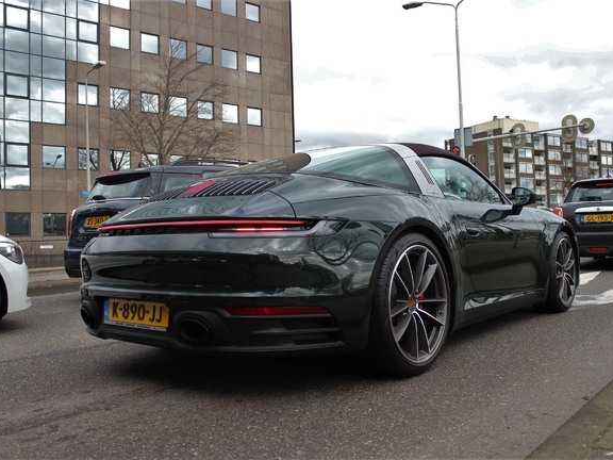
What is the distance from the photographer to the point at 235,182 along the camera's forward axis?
324cm

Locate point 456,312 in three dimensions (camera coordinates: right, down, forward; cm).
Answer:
(90, 50, 353)

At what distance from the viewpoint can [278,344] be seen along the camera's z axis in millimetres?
2697

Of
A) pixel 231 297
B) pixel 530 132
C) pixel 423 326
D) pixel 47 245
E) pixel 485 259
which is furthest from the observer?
pixel 47 245

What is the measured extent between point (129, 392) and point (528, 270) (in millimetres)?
3061

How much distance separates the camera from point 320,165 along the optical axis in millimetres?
3437

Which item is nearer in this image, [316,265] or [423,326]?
[316,265]

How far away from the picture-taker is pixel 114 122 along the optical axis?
32107mm

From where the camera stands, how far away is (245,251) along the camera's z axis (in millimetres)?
2659

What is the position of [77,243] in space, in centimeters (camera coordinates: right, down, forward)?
(-268, 16, 694)

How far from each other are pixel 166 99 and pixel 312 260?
2594 cm

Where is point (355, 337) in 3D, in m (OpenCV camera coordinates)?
(0.24, 0.51, 2.84)

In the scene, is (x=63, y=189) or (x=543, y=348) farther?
(x=63, y=189)

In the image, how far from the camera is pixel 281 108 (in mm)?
39435

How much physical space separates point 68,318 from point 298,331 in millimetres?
3847

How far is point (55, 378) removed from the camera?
3445mm

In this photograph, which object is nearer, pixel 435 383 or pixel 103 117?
pixel 435 383

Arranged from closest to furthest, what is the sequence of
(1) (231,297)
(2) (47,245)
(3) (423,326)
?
(1) (231,297) < (3) (423,326) < (2) (47,245)

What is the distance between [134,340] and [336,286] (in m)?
1.08

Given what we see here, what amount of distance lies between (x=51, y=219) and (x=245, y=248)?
32.8 meters

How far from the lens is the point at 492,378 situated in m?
3.18

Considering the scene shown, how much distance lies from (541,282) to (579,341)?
799 millimetres

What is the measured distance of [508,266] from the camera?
167 inches
